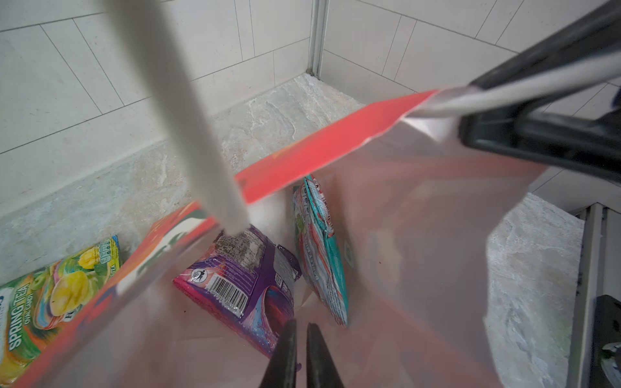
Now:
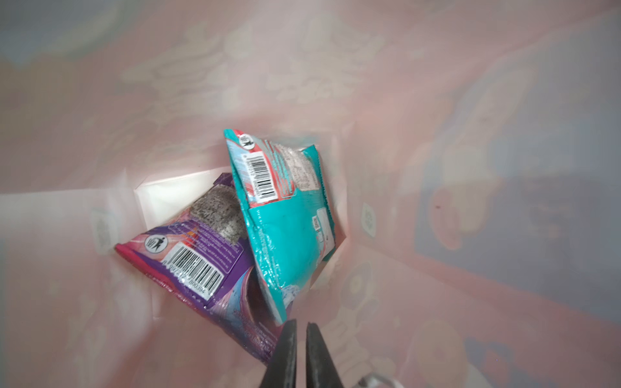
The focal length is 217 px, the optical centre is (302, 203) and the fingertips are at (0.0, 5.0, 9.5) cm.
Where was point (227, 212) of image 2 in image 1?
[242, 247]
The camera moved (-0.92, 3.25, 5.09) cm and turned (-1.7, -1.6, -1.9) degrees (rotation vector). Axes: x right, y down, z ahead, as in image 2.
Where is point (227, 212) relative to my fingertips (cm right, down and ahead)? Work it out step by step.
Match in image 1: (242, 247)
Lens distortion: small, but non-square pixels can throw off triangulation
Depth ≈ 17.7 cm
Right of the camera = (x - centre x) * depth / focal length = (227 - 302) * 17.7 / 217 = -6.1 cm
Down from the camera = (y - centre y) * depth / focal length = (212 - 203) * 17.7 / 217 = 0.7 cm
Offset = (right, down, depth) - fingertips = (-6.1, 0.7, 17.7) - (0.0, 5.0, 9.5) = (-6.1, -4.3, 8.2) cm
Between the fingers? no
